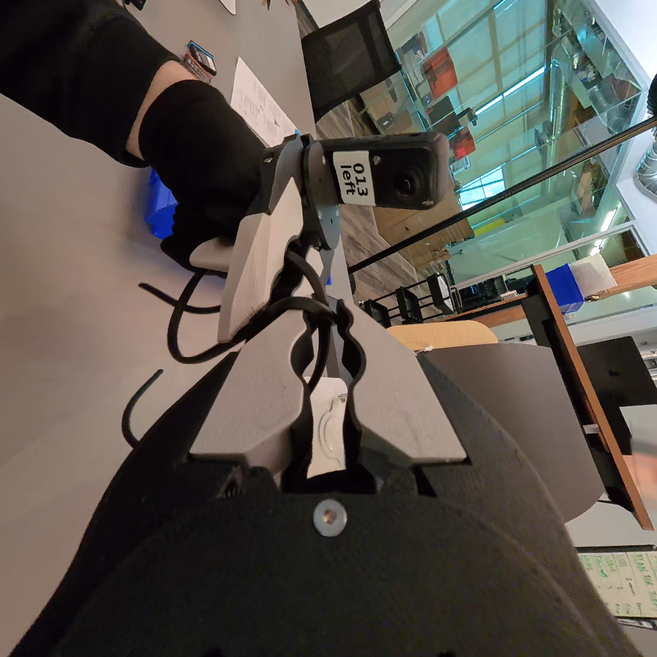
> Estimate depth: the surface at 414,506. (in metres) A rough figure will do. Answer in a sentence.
The estimated depth of the surface at 414,506 from the camera is 0.05 m.
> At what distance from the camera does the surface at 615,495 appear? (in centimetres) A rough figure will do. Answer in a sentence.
The surface at 615,495 is at a depth of 127 cm.
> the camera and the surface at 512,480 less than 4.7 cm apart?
no
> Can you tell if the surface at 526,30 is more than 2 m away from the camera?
yes
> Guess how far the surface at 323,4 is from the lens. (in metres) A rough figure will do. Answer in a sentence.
Along the camera's viewing axis, the surface at 323,4 is 3.70 m out.
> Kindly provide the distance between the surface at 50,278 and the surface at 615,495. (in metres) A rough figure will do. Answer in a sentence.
A straight line from the surface at 50,278 to the surface at 615,495 would be 2.06 m long.
